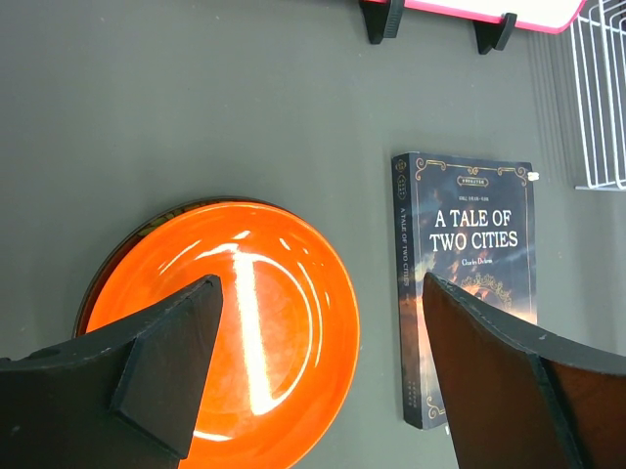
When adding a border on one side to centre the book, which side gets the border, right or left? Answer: Right
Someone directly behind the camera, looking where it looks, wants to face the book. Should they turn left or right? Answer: Right
